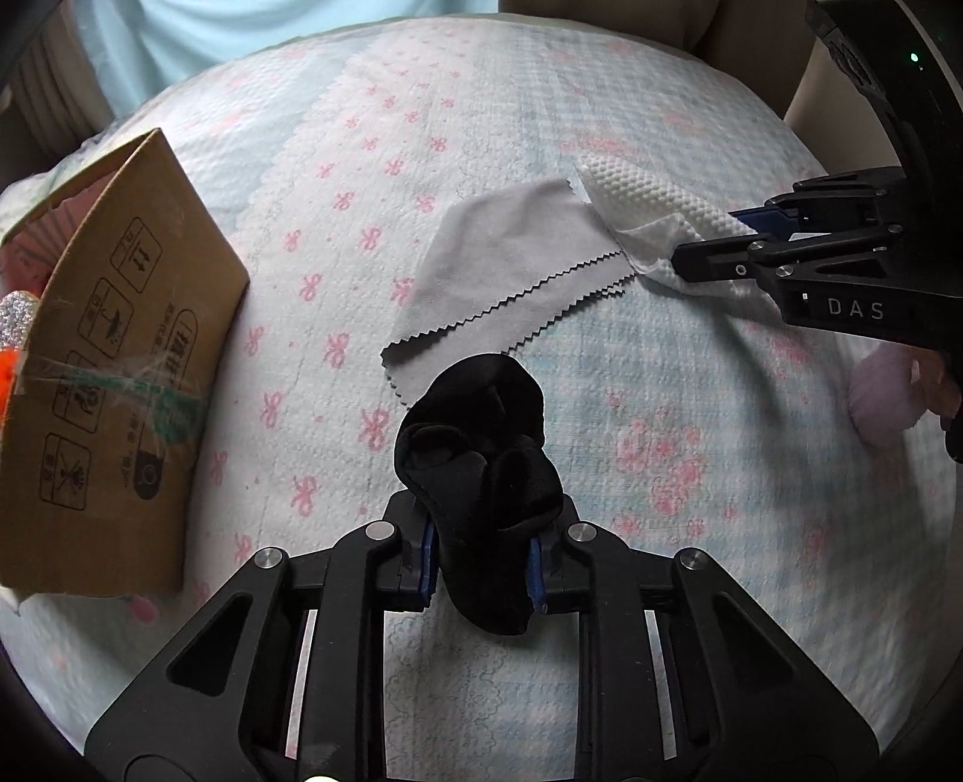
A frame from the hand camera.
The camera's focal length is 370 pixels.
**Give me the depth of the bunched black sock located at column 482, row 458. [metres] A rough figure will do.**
0.09

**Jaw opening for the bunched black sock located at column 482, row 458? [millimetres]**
34

